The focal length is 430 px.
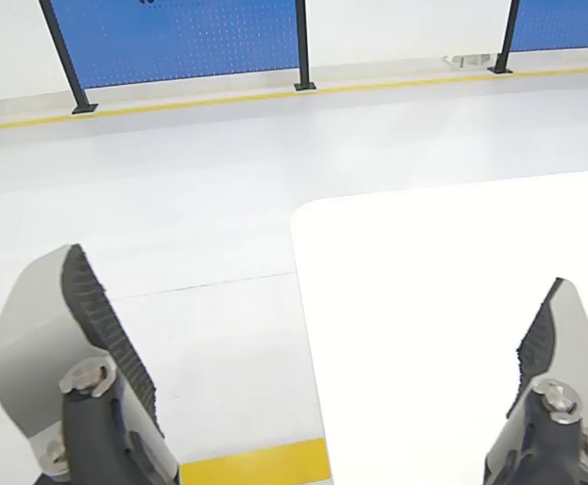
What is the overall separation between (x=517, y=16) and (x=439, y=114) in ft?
3.536

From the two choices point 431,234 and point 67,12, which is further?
point 67,12

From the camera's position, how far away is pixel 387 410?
30.0cm

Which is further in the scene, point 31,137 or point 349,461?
point 31,137

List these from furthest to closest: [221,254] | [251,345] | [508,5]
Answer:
[508,5]
[221,254]
[251,345]

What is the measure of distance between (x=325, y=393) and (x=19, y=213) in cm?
197.4

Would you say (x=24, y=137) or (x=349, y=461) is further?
(x=24, y=137)

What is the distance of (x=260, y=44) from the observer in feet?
8.693

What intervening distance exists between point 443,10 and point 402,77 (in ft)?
1.524

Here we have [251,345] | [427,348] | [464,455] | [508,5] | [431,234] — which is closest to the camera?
[464,455]

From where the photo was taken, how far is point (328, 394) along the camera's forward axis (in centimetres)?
31.5

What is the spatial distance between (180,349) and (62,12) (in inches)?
85.54

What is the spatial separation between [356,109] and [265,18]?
2.507 ft

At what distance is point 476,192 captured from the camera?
1.717ft

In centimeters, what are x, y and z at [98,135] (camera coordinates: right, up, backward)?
(-107.9, 59.1, -245.5)

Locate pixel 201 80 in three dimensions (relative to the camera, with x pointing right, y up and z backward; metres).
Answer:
(-0.578, 1.022, -2.778)

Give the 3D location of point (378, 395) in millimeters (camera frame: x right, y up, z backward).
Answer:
(63, -114, -310)

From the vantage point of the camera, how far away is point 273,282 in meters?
1.457

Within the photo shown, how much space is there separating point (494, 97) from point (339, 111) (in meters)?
0.976

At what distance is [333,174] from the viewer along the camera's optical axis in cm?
194.7

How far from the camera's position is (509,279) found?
0.398 m

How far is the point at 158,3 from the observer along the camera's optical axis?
8.092ft

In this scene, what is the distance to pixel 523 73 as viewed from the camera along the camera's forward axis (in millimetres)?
2912
